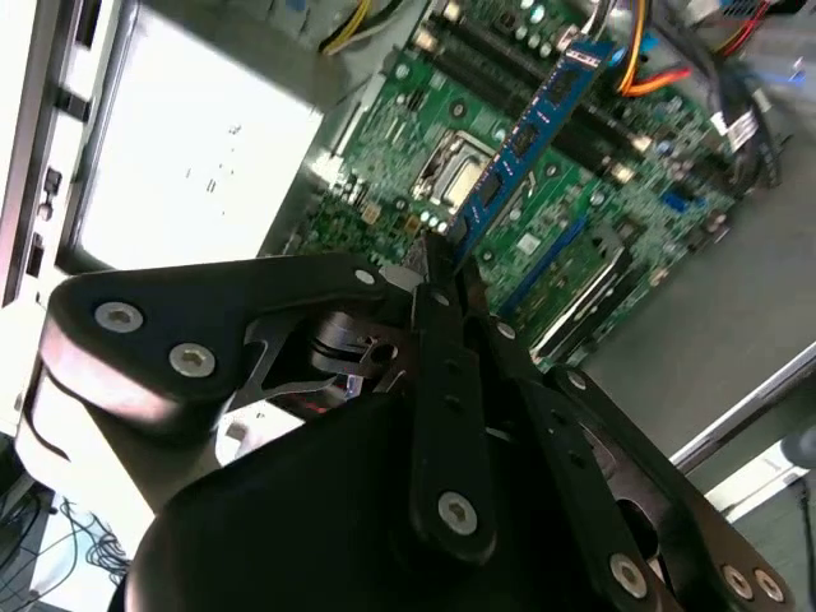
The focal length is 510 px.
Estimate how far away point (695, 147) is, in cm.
32.6
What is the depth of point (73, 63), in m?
0.19
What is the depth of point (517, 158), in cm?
14.8
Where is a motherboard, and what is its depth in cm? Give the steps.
Position in the image: (619, 194)
Opposite edges: (375, 99), (677, 263)
Size in pixels = √((677 - 375)² + (263 - 99)²) = 344 px
True size ≈ 24.3 cm
Depth = focal length × true size / size in pixels = 510 × 24.3 / 344 = 36.0 cm
